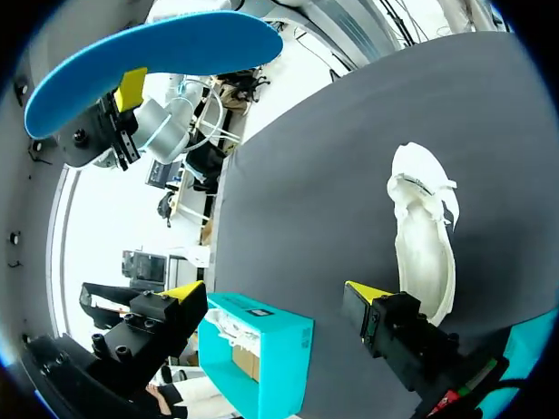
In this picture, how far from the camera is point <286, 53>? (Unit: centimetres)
270cm, roughly.
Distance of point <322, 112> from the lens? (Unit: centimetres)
Its depth is about 50cm.
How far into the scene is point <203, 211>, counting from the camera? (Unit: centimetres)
306cm, roughly.
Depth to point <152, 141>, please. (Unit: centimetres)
It's roughly 28cm from the lens.
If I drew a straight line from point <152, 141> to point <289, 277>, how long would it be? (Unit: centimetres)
About 43cm.
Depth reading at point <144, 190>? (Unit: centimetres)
That's 246cm.
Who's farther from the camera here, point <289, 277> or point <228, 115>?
Point <228, 115> is further away.
